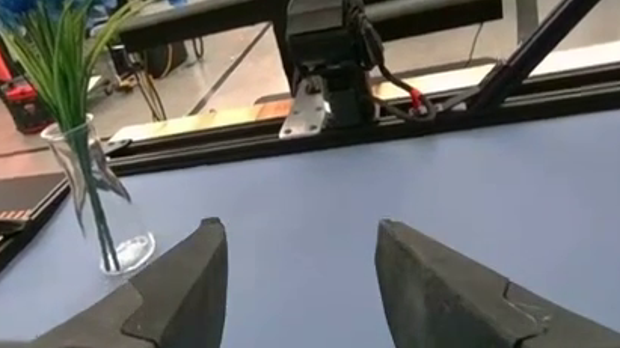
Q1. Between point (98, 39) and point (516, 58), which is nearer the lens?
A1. Point (98, 39)

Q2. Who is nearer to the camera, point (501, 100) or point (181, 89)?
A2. Point (501, 100)

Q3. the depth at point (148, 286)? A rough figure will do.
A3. 7 cm

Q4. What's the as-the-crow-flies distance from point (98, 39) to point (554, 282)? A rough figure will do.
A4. 37 cm

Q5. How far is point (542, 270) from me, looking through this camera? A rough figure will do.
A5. 34 cm

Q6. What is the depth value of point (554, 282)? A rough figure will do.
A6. 33 cm

